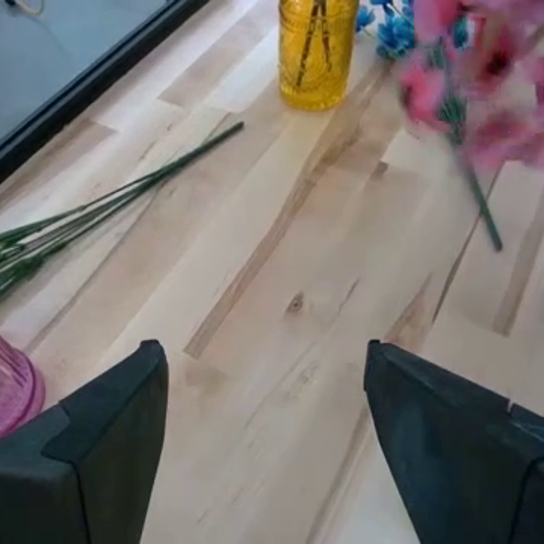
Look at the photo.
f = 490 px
### Can you tell me the distance from the gripper's fingers to the yellow vase? Answer in a sentence.
Distance from the claw tips to the yellow vase is estimated at 36.5 cm.

